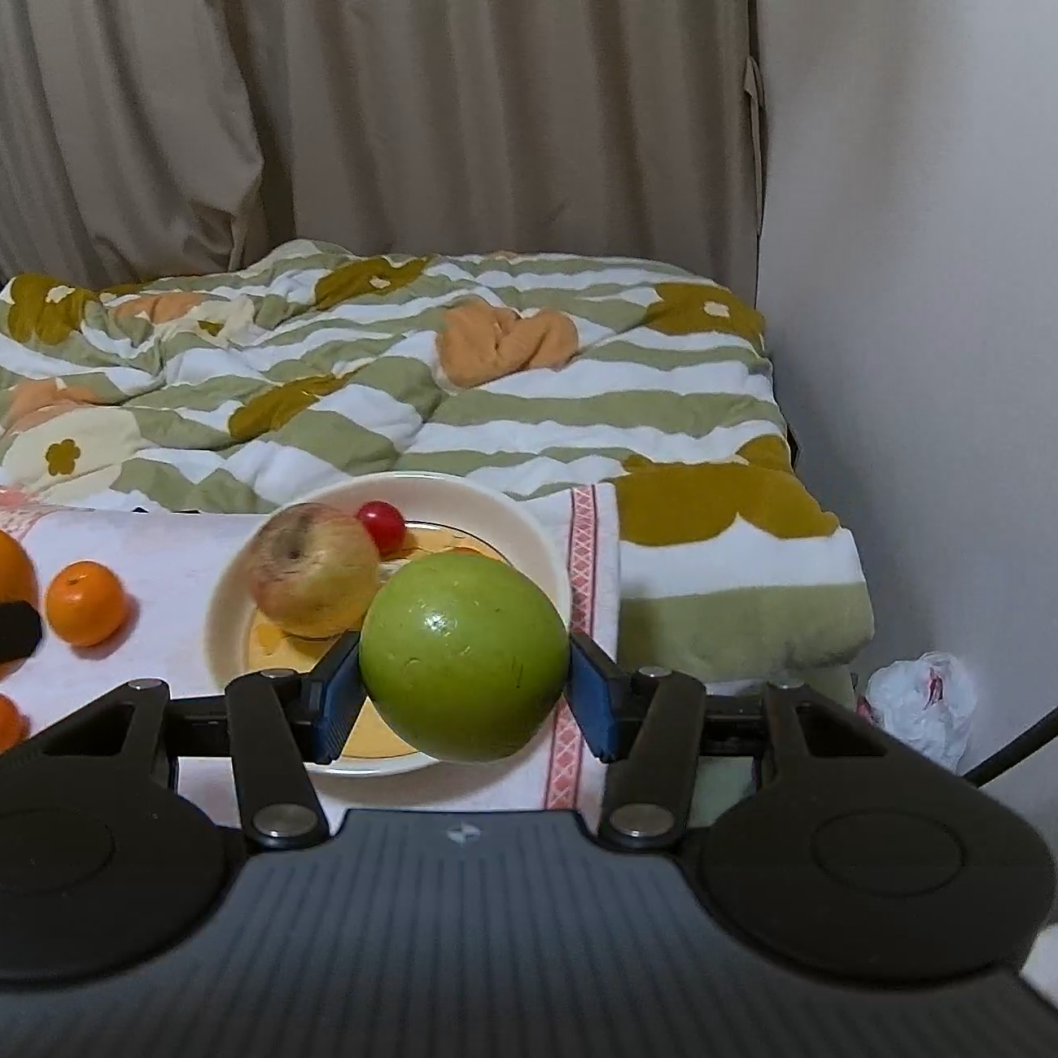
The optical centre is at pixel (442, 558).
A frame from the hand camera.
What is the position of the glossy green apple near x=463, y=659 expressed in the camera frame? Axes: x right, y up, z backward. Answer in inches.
(0.0, -1.2, -4.5)
